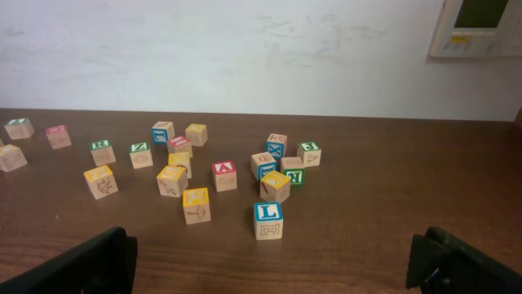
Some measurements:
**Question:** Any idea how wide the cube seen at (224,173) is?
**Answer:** 3.1cm

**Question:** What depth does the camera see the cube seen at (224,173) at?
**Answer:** 37.0cm

